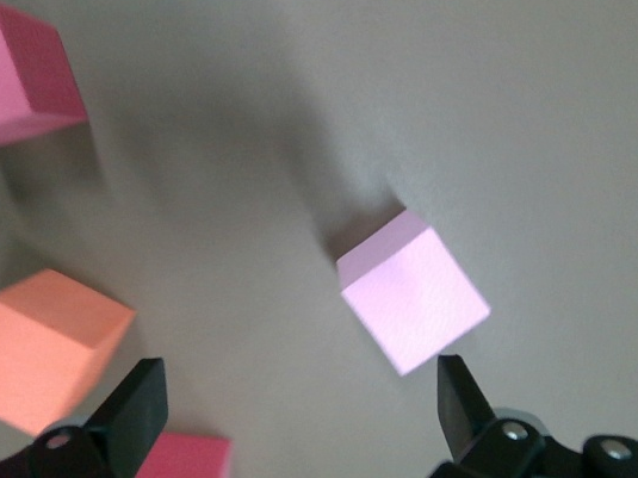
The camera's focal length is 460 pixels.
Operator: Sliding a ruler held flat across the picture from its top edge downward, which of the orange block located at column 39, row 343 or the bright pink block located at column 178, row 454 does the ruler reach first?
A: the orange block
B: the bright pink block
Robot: A
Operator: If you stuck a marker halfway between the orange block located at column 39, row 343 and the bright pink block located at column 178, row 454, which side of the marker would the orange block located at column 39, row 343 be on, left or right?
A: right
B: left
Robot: B
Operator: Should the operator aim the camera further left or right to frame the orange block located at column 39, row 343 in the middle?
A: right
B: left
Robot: B
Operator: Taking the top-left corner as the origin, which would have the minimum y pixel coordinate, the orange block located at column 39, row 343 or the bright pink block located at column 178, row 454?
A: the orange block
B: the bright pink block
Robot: A
